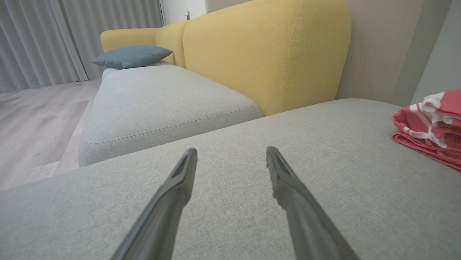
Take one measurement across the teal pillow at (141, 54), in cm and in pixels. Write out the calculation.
True size ≈ 66.6 cm
Opposite edges: (92, 61), (172, 51)
Size in pixels = √((172 - 92)² + (61 - 51)²) = 81 px
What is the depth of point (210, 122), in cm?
52.2
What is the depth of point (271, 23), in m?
0.543
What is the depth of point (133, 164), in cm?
27.3
